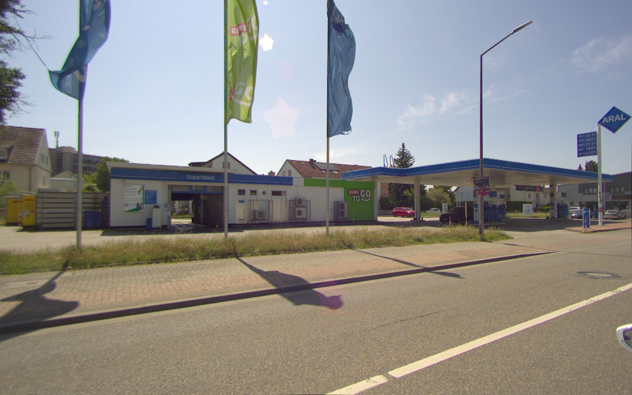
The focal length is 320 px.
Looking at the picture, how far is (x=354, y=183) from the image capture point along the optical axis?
102ft

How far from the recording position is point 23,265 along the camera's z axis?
7155 mm

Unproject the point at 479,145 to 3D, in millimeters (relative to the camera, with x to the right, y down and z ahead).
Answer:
(7536, -2432, 15138)

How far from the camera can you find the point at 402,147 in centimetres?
7600

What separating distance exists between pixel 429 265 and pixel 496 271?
5.01 ft

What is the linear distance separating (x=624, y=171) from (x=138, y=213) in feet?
282

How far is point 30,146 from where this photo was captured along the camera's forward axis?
138 ft

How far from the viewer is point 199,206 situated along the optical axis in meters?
32.0

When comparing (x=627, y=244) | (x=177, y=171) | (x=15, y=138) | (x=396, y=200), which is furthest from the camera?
(x=396, y=200)

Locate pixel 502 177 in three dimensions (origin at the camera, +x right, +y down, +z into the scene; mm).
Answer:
(19676, -2347, 34727)

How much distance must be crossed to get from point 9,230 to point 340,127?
2007 cm

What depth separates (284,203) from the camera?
27.4 meters

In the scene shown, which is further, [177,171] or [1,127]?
[177,171]

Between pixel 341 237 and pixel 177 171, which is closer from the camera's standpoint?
pixel 341 237

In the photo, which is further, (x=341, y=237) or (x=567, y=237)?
(x=567, y=237)

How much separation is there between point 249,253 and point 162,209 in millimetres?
16289

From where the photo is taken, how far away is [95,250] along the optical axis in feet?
27.8

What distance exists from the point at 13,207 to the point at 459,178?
40.4 metres

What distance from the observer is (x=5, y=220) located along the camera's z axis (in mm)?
24314

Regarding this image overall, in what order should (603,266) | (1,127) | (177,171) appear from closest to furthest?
(603,266)
(1,127)
(177,171)

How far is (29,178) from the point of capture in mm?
40691

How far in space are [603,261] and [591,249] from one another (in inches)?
134

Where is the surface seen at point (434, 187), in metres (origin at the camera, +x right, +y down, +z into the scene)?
(26.03, -2.60, 73.08)
